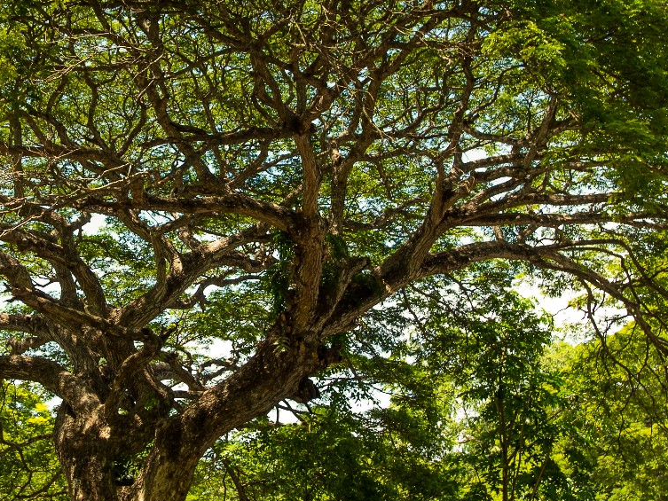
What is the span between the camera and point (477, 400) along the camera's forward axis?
2030 cm

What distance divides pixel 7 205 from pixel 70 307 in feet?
14.2

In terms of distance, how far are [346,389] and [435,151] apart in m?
6.63

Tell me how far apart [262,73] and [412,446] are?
9388mm

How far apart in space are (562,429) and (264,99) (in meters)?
10.3

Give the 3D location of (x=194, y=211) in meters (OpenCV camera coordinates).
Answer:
(-1.79, -0.50, 13.65)

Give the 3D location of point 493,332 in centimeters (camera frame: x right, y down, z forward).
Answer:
(272, 141, 1963)

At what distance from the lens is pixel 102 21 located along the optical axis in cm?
1180

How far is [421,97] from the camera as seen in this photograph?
1426 cm

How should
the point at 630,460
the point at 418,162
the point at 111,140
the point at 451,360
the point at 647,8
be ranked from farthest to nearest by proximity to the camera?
1. the point at 630,460
2. the point at 451,360
3. the point at 418,162
4. the point at 111,140
5. the point at 647,8

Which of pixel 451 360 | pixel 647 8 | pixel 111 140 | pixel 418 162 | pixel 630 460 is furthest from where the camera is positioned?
pixel 630 460

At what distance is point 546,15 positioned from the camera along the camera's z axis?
1046 cm

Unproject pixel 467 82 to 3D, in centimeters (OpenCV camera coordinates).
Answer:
(148, -192, 1238)

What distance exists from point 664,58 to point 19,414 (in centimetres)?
1400

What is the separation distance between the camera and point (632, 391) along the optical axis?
1890 centimetres

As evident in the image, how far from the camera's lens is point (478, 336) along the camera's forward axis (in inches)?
778

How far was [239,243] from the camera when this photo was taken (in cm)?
1577

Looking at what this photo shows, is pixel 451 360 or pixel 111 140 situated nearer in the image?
pixel 111 140

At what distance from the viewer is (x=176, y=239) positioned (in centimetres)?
1763

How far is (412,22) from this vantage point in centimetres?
1178

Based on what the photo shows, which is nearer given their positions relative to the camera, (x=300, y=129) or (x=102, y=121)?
(x=300, y=129)

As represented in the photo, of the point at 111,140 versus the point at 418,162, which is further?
the point at 418,162

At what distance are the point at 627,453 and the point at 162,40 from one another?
15.8 m
